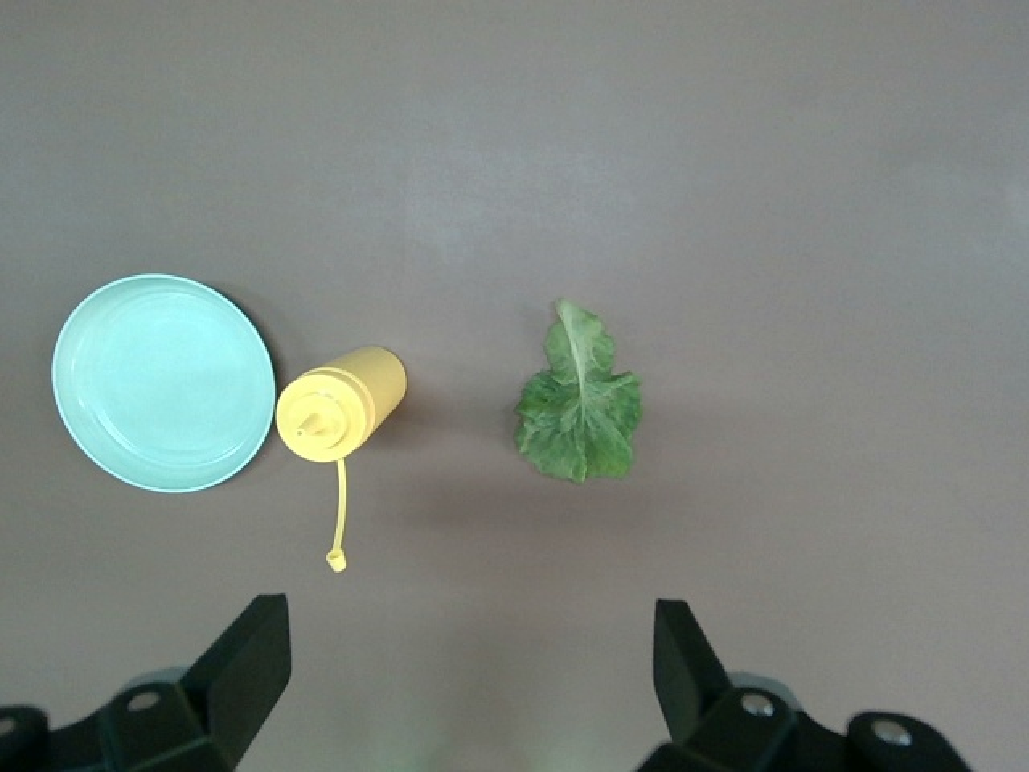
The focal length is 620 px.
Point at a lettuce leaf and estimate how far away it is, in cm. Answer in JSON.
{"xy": [578, 404], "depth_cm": 56.6}
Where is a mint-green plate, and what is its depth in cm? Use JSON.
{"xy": [163, 381], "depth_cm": 57.0}
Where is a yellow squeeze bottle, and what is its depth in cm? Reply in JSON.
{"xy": [338, 406], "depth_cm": 41.2}
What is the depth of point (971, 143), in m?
0.550
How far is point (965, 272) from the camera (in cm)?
56.9
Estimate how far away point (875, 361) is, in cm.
58.2
